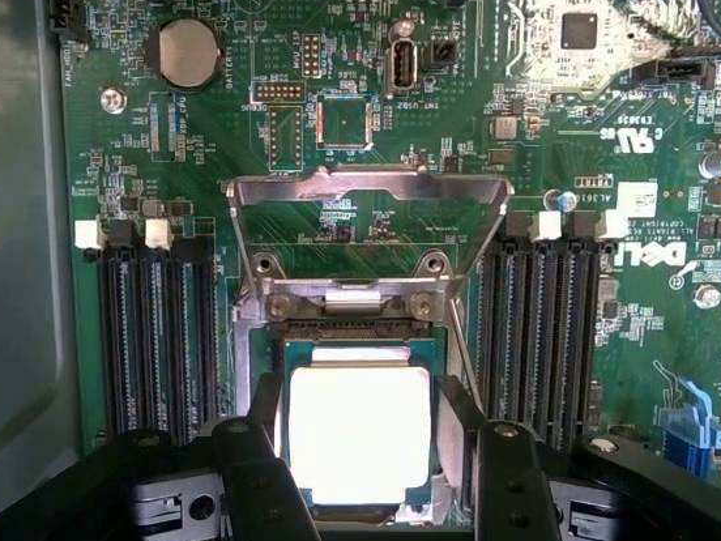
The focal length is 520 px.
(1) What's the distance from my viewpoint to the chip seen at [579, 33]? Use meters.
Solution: The chip seen at [579, 33] sits about 0.159 m away.
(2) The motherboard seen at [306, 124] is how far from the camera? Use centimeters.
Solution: 16.2 cm.
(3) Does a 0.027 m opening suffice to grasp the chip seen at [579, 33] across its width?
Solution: yes
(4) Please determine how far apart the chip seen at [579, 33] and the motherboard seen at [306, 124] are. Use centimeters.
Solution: Around 9.0 cm, point to point.
